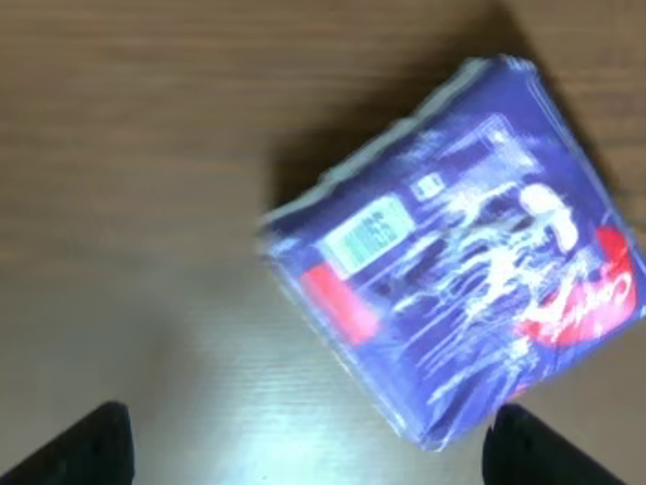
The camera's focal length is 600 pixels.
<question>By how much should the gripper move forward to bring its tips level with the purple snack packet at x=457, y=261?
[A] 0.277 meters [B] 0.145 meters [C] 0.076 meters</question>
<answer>B</answer>
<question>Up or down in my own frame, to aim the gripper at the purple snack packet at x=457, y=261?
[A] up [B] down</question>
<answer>B</answer>
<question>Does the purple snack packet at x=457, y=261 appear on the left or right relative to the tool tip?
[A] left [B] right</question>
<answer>B</answer>
